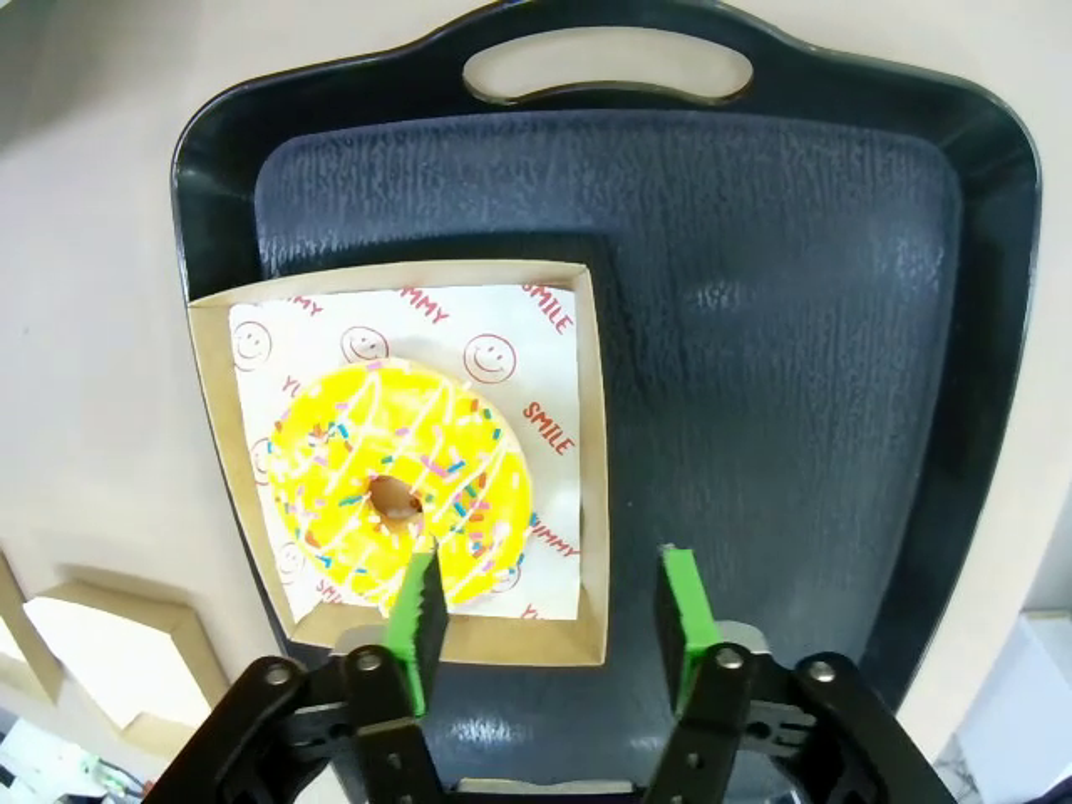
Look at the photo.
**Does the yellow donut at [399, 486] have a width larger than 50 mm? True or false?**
true

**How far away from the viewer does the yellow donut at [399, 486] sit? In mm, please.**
About 190 mm.

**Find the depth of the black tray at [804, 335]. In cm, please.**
It's roughly 19.1 cm from the lens.

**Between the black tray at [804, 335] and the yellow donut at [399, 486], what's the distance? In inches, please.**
The distance is about 5.6 in.

